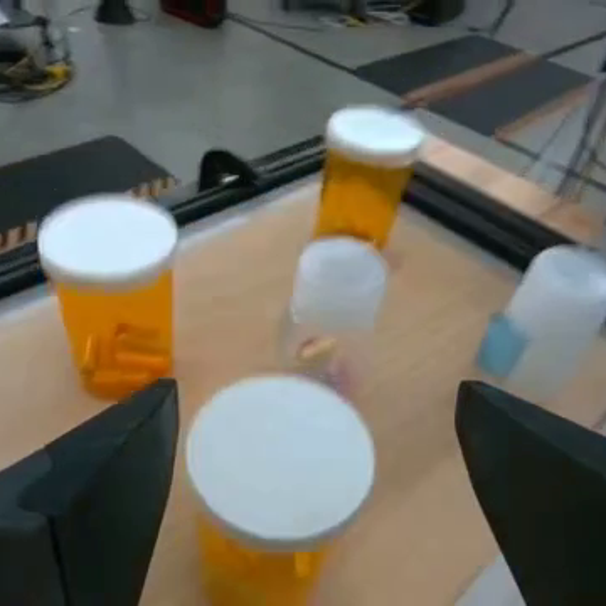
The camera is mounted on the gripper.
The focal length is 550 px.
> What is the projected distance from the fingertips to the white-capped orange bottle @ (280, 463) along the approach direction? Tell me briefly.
Roughly 1.0 centimetres ahead of the tips.
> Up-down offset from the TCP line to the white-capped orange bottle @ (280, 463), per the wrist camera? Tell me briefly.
Moving 2.2 centimetres down aligns it.
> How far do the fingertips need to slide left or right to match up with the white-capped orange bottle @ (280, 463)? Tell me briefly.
Roughly 0.8 centimetres to the left.
